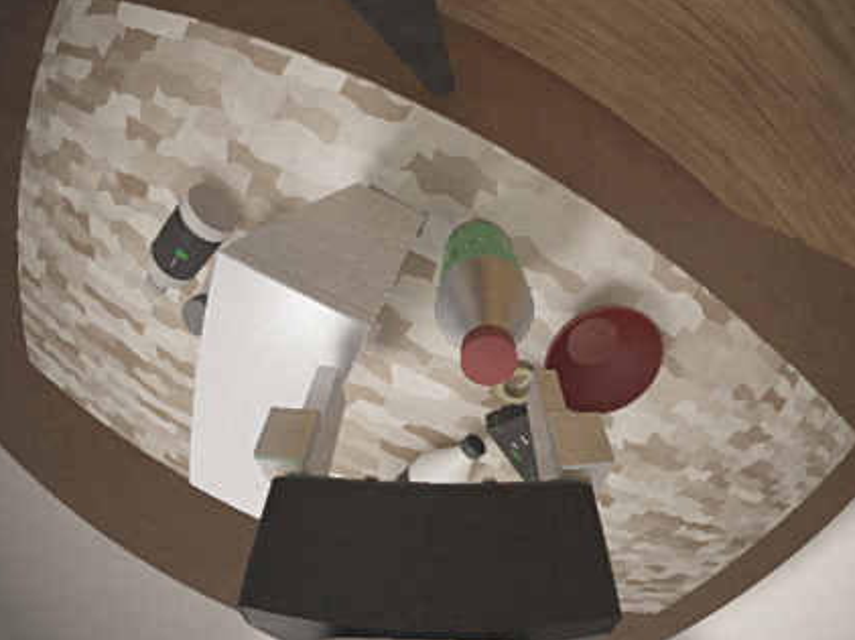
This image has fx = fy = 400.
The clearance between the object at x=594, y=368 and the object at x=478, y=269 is 6.2 cm.
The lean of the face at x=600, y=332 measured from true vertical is 89°.
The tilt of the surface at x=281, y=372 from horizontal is 0°.
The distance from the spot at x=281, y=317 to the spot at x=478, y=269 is 12.4 cm.
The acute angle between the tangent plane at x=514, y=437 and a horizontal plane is 0°.
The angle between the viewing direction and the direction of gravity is 26°.
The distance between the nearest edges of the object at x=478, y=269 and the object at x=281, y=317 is 2.9 cm.
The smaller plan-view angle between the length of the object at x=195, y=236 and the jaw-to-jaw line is 38°.
